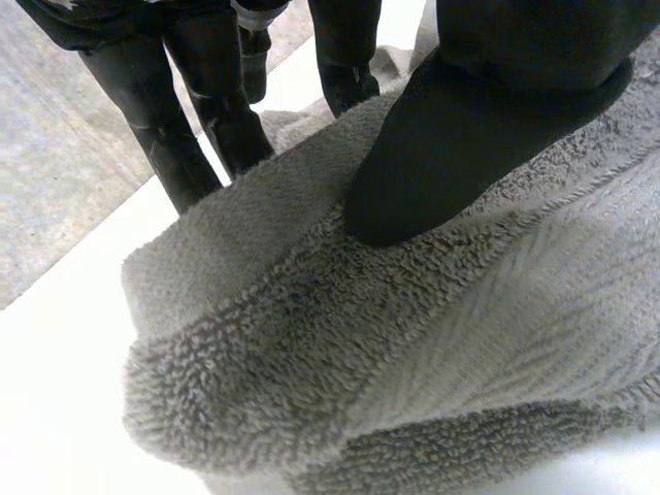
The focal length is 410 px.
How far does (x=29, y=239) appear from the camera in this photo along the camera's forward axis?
56.6cm

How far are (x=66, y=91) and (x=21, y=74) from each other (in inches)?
2.02

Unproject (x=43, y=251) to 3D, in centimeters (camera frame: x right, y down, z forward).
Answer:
(-41.4, 0.0, 57.8)

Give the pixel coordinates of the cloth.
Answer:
(340, 352)

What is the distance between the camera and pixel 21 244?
561 millimetres

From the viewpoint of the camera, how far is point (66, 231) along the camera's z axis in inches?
23.36

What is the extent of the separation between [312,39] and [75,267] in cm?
59.2

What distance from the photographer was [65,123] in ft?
1.883

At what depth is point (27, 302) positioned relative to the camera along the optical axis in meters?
0.522

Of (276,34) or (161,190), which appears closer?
(161,190)

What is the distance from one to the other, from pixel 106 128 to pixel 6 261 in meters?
0.234

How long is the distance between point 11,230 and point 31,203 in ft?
0.144

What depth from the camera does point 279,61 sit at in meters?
0.774

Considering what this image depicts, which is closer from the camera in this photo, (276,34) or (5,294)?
(5,294)

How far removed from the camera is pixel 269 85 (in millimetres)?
686

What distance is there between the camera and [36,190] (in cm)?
56.3

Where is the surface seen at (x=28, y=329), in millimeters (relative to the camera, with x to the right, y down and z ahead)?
(-333, 87, 441)
